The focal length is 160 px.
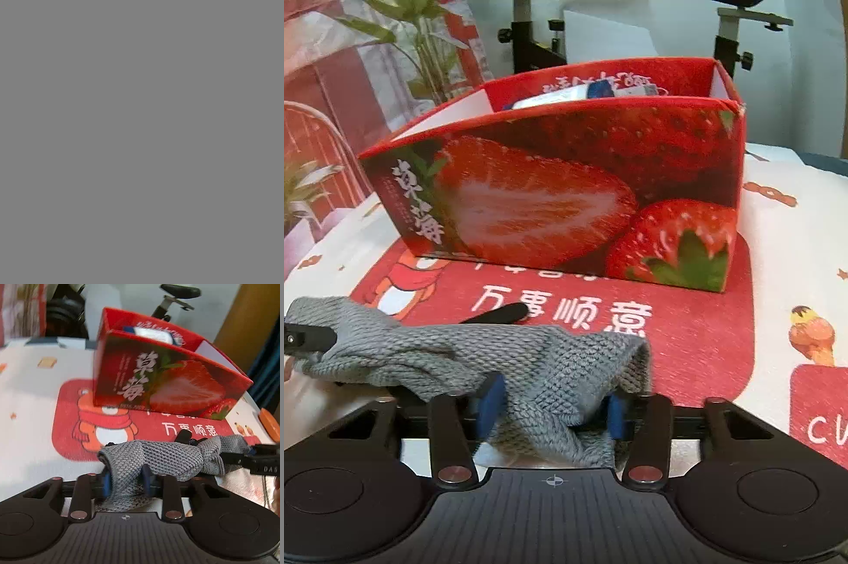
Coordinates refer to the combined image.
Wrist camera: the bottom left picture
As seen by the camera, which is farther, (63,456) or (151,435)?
(151,435)

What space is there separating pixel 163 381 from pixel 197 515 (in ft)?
0.706

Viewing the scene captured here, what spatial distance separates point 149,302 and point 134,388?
1.097m

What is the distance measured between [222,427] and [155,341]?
266 mm

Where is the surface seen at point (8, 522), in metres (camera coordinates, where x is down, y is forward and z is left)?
(0.039, 0.039, 0.052)

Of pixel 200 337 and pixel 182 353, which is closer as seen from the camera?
pixel 182 353

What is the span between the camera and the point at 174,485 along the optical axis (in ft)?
0.291

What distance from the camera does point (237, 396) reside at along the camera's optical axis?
0.997ft

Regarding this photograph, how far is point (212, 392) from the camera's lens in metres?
0.281

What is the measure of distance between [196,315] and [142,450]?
3.611 feet

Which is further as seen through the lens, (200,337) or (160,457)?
(200,337)

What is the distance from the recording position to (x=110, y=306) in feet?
2.567

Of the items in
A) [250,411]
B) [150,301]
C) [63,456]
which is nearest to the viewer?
[63,456]

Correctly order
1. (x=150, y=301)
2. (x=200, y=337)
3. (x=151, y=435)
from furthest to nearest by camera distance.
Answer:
(x=150, y=301) → (x=200, y=337) → (x=151, y=435)

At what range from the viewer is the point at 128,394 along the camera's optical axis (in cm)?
25.3

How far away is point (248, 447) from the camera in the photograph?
0.234 meters

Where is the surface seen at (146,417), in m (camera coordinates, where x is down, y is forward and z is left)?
(-0.012, 0.283, -0.012)

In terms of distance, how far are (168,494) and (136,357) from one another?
0.180 metres

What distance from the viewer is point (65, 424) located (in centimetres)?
21.7

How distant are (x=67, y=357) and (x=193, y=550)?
1.343ft

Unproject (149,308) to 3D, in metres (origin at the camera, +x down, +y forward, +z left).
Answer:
(-0.862, 0.972, -0.088)

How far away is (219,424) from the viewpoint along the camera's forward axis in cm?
35.3

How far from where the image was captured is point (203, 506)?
0.063 m
